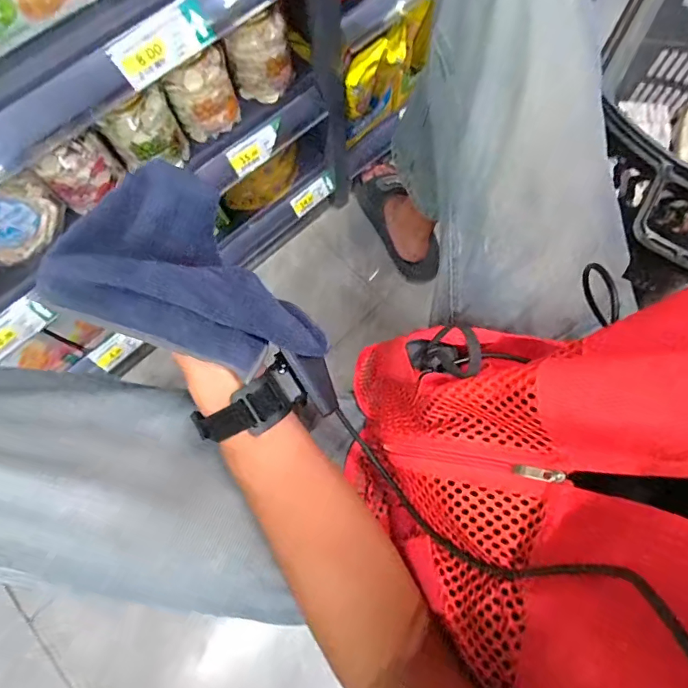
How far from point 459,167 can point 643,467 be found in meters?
0.315

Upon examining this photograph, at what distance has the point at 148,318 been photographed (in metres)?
0.299

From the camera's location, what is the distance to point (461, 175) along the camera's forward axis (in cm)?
43.8

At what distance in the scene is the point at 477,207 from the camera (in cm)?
43.3

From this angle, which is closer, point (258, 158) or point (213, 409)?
point (213, 409)

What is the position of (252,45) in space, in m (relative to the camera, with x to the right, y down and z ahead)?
(-0.112, -0.365, 0.549)

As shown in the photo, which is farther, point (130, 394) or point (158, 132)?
point (158, 132)

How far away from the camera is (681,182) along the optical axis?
1.597ft

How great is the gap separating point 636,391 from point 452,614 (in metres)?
0.192

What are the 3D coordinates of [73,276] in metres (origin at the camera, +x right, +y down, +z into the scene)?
(-0.166, -0.042, 0.283)

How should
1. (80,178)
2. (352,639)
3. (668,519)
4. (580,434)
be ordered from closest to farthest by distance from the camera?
(668,519), (580,434), (352,639), (80,178)

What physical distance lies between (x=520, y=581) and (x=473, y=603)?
42 millimetres

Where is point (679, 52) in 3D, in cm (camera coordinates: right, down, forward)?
(57.2, -49.7, 75.8)

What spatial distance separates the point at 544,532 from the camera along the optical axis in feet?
0.937

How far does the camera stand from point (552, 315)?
1.409ft

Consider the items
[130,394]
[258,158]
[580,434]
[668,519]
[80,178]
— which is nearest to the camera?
[668,519]

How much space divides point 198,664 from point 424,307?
28.23 inches

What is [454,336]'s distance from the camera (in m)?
0.401

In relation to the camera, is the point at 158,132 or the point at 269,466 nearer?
the point at 269,466

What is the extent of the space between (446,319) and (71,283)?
1.157 feet

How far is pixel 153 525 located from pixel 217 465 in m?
0.058

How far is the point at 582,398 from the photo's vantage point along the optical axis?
26.4cm

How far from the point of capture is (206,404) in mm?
330
